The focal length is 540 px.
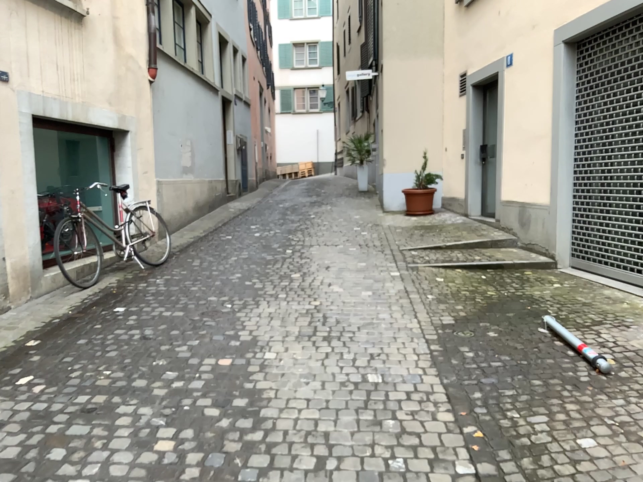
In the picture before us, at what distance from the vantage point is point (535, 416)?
8.65 ft

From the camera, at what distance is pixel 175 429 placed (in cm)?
262

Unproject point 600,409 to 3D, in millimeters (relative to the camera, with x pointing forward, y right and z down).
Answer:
(2662, 1408, 832)

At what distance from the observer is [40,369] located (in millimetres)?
3334

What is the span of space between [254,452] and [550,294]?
11.1ft

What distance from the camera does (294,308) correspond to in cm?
442

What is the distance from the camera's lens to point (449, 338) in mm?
3719

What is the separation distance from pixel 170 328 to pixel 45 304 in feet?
4.85

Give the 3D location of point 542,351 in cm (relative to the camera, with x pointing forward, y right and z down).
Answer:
(341, 144, 70)

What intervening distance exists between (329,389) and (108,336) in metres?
1.79

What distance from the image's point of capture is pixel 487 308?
439 cm

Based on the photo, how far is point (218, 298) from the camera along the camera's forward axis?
474 centimetres

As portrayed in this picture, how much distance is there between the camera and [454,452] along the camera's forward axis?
241cm

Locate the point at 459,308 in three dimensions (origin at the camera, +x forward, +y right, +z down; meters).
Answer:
(4.41, 1.18, 0.55)

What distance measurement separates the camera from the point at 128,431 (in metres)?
2.59

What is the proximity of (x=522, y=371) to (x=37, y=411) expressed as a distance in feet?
8.81

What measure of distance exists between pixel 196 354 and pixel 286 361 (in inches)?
24.3
